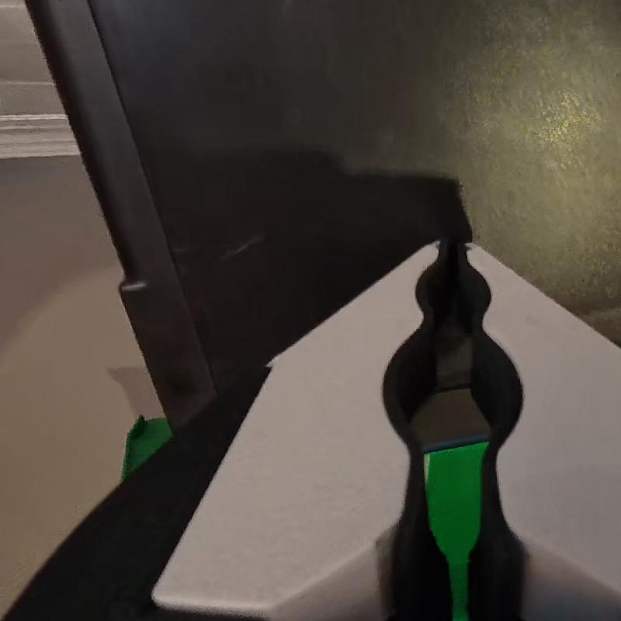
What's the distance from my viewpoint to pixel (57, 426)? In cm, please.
approximately 44.8 centimeters
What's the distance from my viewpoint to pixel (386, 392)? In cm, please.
approximately 9.1 centimeters
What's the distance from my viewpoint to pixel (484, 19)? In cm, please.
approximately 12.7 centimeters
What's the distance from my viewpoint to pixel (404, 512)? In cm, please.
approximately 7.2 centimeters
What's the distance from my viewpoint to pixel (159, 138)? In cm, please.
approximately 14.4 centimeters
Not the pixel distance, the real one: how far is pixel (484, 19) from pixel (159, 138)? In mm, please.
approximately 73 millimeters
